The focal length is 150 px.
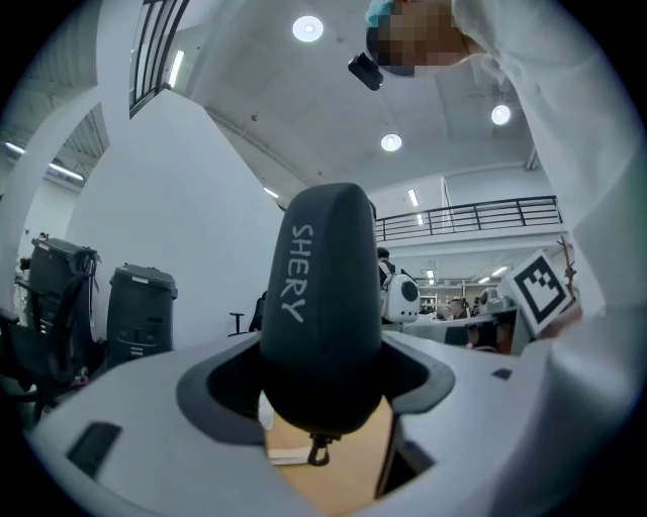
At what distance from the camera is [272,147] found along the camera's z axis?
4.749 meters

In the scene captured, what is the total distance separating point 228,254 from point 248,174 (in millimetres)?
1352

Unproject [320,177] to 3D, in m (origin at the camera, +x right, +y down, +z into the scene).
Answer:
(-0.130, -3.489, 6.087)

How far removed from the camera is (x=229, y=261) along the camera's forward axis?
6.254ft

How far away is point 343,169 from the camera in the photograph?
5.481 m

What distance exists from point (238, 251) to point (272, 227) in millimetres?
747

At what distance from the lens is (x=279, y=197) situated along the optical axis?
7360 millimetres

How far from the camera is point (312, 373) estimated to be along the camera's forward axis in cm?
8.7

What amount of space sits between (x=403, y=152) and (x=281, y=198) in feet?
19.324

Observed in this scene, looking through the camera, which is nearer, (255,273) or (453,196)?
(255,273)

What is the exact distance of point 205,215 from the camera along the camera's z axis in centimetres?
165.8

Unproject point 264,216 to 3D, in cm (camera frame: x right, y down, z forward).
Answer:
(-98.8, -69.4, 238.8)

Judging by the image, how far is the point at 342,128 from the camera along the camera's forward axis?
3.836 meters

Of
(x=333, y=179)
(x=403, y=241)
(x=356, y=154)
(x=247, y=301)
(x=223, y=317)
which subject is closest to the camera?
(x=223, y=317)

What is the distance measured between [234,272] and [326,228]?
2237mm

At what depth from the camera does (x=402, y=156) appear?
4.290 m

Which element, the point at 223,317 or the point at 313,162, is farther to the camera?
the point at 313,162

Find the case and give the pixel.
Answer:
(321, 304)
